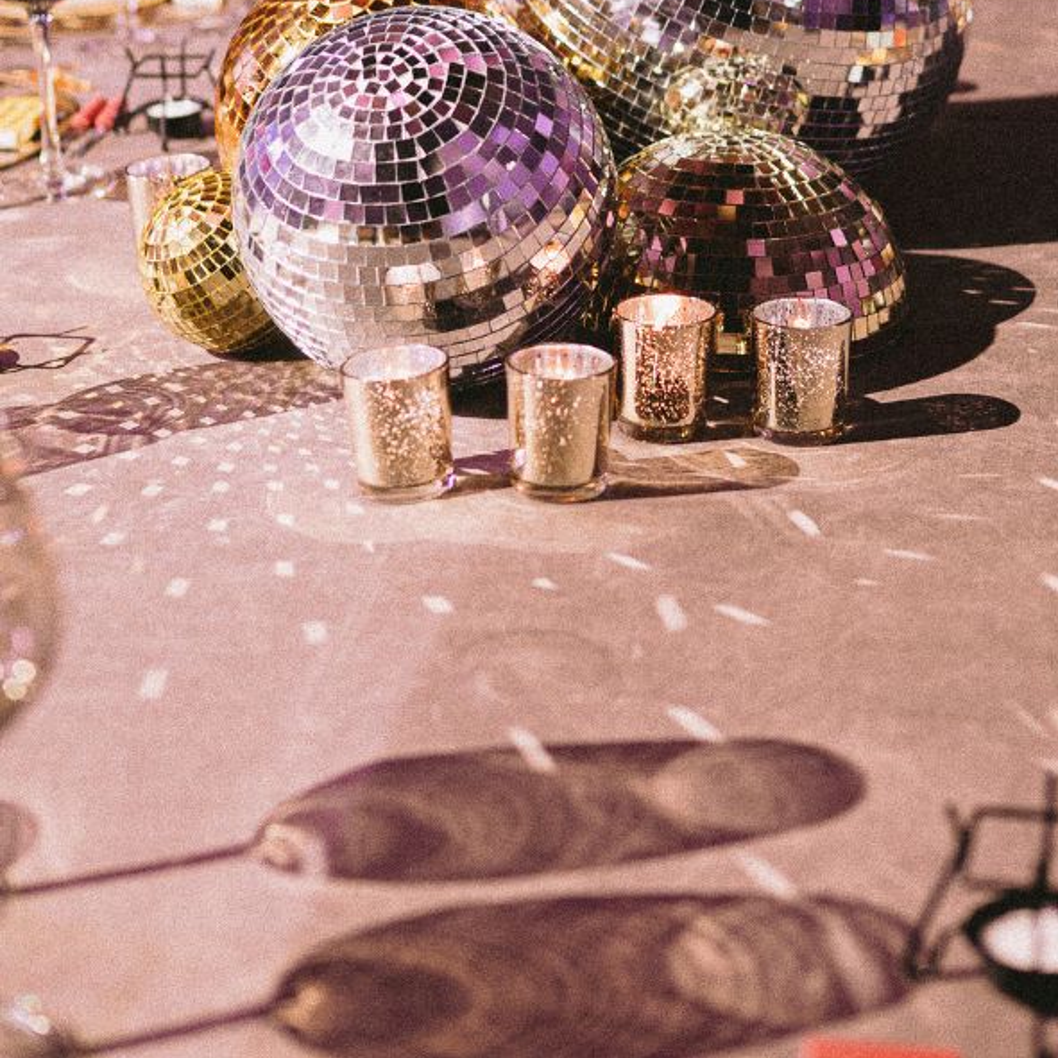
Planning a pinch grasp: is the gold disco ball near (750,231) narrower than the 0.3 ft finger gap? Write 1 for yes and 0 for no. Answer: 0
